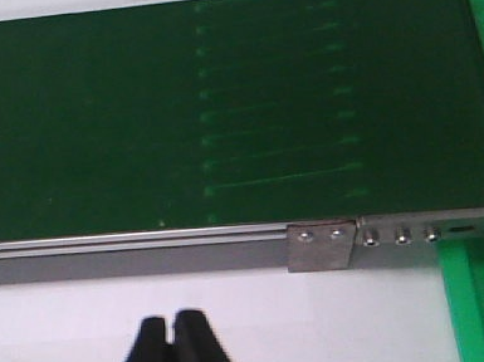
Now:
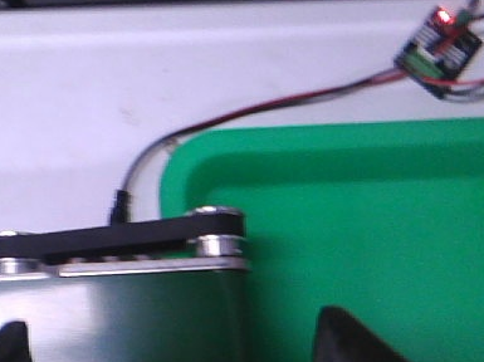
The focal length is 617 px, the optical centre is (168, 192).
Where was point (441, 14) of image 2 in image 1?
out of view
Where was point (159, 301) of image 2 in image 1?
out of view
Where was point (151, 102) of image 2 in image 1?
out of view
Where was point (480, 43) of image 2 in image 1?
out of view
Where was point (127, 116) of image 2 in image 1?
out of view
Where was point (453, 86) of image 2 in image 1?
out of view
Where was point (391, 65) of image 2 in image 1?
out of view
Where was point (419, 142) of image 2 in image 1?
out of view
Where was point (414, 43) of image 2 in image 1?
out of view
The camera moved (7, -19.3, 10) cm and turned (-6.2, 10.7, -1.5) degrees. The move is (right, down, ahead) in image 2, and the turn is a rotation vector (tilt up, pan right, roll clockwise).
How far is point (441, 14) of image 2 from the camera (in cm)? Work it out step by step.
Same point in image 1: out of view, so can't triangulate
Depth ~ 37.2 cm
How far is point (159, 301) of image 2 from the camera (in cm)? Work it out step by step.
Same point in image 1: out of view, so can't triangulate
Depth ~ 25.3 cm
